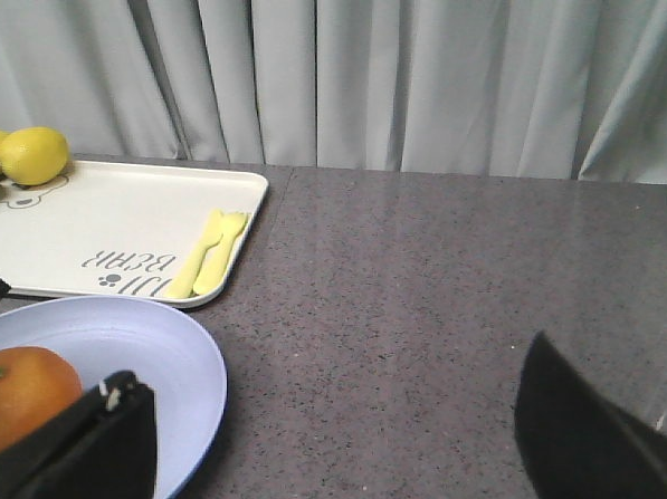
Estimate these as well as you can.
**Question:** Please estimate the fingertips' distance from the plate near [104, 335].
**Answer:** Right now, the plate near [104, 335] is 366 millimetres from the gripper tips.

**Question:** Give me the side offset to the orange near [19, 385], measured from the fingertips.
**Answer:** Laterally, the orange near [19, 385] lies away from the gripper tips by 181 millimetres left.

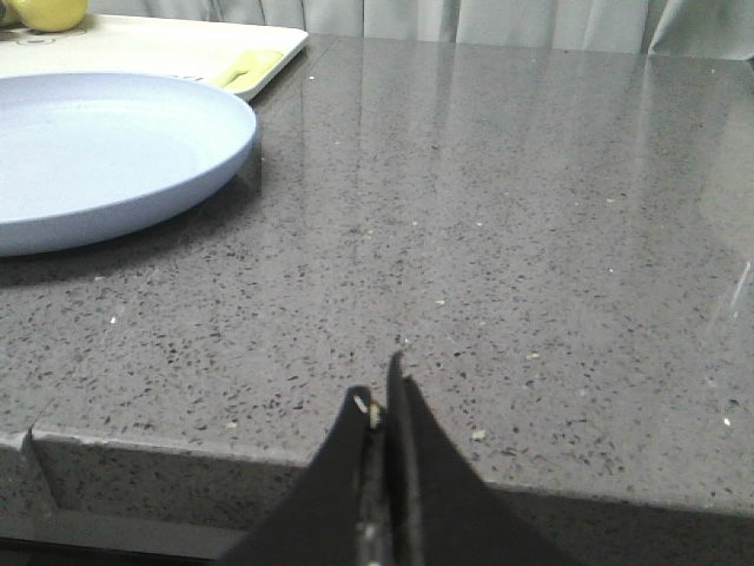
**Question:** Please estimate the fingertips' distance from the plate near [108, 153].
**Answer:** Right now, the plate near [108, 153] is 316 millimetres from the gripper tips.

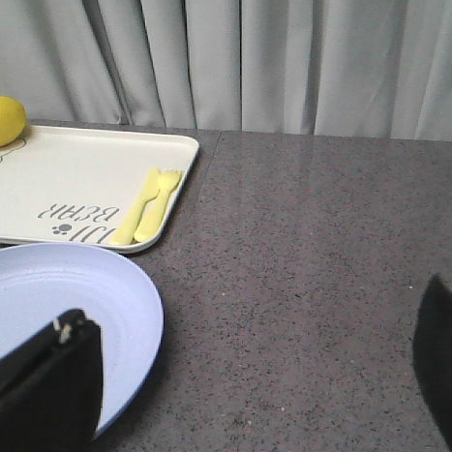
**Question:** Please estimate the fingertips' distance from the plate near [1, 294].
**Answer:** Right now, the plate near [1, 294] is 379 millimetres from the gripper tips.

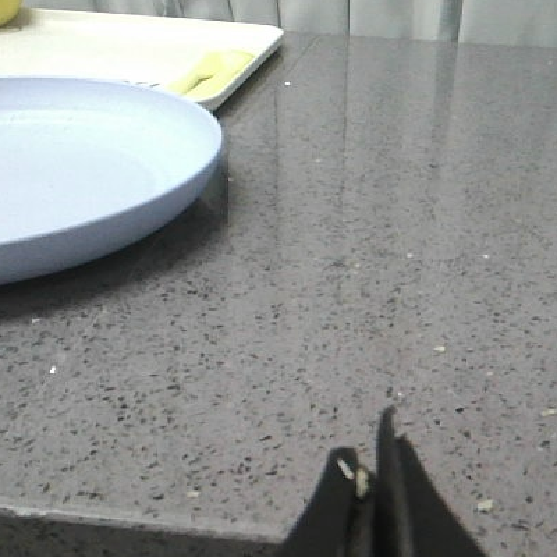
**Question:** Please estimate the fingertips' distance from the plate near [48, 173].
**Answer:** Right now, the plate near [48, 173] is 316 millimetres from the gripper tips.

